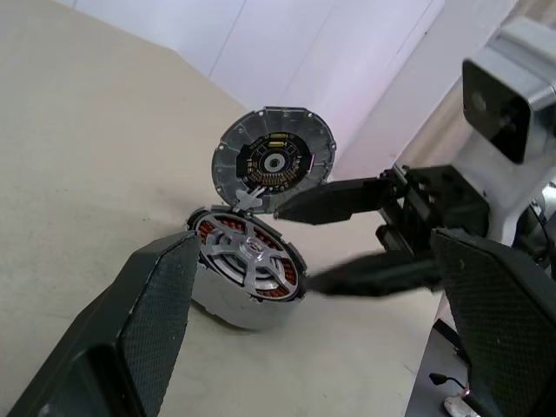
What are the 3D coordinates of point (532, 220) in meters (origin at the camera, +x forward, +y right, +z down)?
(0.184, 0.142, 0.006)

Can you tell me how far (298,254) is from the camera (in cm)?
25.9

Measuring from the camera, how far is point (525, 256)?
0.246 feet

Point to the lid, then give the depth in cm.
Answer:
(274, 161), 21.8 cm

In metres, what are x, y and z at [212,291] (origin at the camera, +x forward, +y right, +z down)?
(0.200, -0.038, 0.048)

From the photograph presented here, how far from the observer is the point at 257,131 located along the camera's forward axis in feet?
0.669

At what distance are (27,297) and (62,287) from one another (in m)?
0.016

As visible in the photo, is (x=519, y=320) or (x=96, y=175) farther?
(x=96, y=175)

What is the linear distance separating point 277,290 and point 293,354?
0.045 metres

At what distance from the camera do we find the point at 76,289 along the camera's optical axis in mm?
172

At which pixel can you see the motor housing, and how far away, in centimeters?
[225,302], 20.2 centimeters

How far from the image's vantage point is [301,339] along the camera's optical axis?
0.238 m

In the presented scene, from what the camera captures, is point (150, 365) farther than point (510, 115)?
No

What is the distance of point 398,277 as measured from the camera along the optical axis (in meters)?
0.166

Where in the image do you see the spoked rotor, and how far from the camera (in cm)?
(252, 254), 22.7 cm

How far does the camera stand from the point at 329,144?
0.214 m

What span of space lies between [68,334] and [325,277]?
0.418 ft

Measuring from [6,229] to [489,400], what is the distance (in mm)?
218

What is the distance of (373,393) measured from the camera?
23.3 centimetres

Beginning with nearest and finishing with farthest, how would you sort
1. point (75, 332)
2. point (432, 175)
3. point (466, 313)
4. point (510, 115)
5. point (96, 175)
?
point (75, 332)
point (466, 313)
point (510, 115)
point (432, 175)
point (96, 175)
